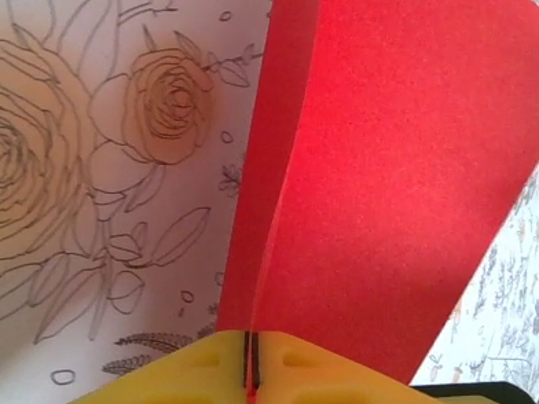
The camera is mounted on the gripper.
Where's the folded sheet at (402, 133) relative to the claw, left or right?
Right
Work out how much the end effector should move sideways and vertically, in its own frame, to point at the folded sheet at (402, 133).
Right by 3.2 centimeters, up by 2.7 centimeters
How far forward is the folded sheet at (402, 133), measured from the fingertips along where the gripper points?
3.6 centimeters
